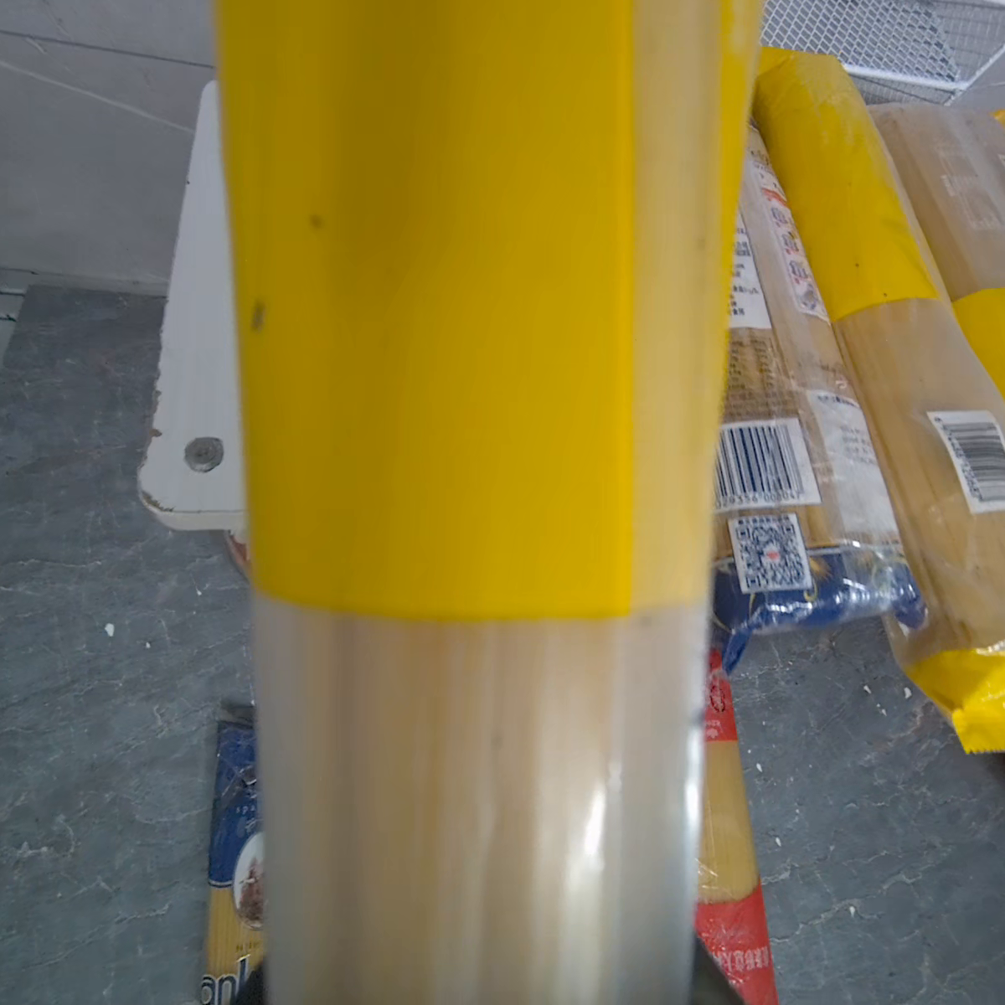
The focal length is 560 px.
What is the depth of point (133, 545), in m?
0.50
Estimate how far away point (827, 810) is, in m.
0.53
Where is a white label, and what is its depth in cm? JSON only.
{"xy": [968, 430], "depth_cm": 20.5}
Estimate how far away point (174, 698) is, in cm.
46.4
